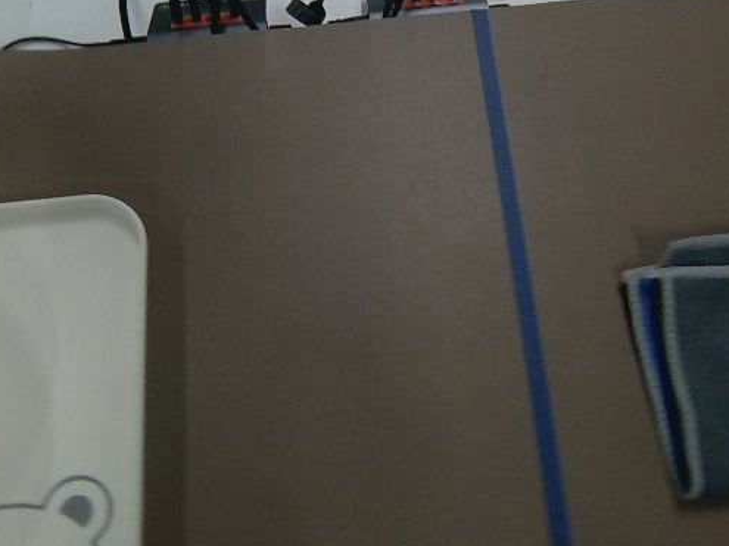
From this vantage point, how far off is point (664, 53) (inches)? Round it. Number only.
17
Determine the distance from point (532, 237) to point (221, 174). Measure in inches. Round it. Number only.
7
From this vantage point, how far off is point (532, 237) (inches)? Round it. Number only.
15
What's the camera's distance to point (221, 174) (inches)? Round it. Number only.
16
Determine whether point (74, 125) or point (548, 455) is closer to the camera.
point (548, 455)
